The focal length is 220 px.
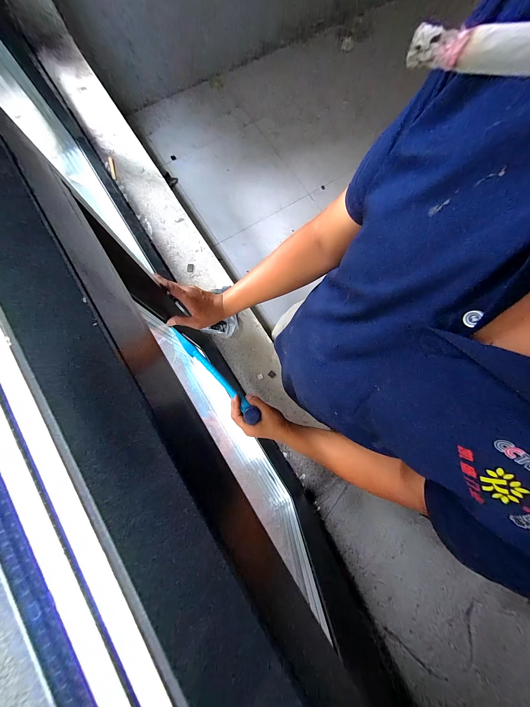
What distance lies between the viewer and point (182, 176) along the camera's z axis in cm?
167.3

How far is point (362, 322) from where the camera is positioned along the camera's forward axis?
0.792 feet

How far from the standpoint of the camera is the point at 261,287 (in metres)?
0.452

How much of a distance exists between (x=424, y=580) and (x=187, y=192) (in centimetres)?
221.0

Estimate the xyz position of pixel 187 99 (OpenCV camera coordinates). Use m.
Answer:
(-0.654, -2.143, 1.889)

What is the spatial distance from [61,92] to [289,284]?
1.570 metres

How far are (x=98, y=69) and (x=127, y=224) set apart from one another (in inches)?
72.02

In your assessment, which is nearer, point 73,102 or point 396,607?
point 396,607

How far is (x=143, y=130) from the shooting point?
1.701 meters

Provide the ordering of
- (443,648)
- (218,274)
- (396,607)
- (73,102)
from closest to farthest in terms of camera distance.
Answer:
(443,648)
(396,607)
(218,274)
(73,102)

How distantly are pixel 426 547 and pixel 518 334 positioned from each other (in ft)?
1.474

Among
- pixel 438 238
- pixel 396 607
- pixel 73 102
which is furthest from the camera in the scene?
pixel 73 102

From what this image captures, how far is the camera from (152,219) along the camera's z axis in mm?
934

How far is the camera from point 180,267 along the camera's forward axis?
2.927 feet

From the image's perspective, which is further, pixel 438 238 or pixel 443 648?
pixel 443 648

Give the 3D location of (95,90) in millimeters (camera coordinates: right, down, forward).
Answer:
(-802, -1242, 1058)

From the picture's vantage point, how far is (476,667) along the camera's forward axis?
253 millimetres

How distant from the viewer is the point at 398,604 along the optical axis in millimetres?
347

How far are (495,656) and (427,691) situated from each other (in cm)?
8.7

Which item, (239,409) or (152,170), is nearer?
(239,409)

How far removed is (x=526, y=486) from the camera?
0.157 m

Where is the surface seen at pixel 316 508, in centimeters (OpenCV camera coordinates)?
(15.9, 47.7, 69.0)

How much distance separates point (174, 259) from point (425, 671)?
1.134 metres
